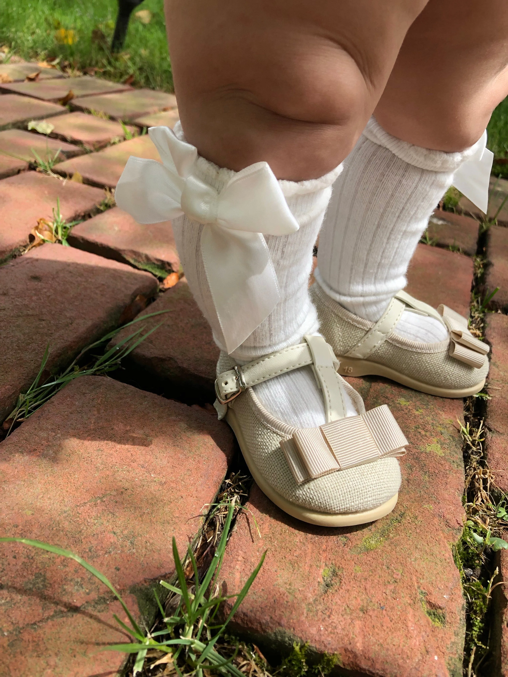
[request] How far is it from the cream shoe @ column 313, row 455 over to the cream rubber sole @ column 305, row 511? No need to be exact. Tell me briefly.
[reply] Roughly 3 cm in a straight line.
[request] Grasp planning: width of the cream shoe @ column 313, row 455? No need to be exact. Tell me briefly.
[reply] Around 6 cm across.
[request] I want to know how far the sock cuff @ column 417, row 151 is from the camera. No need to be exact. Tell me briefly.
[reply] It's 37 cm away.
